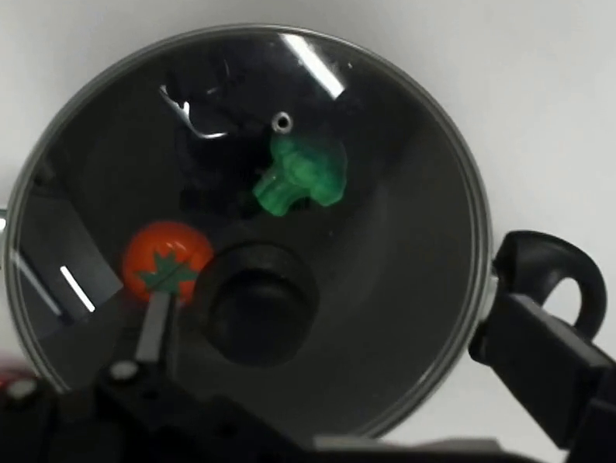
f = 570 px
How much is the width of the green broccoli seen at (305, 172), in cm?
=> 5.1 centimetres
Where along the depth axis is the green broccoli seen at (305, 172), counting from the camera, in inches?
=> 13.3 inches
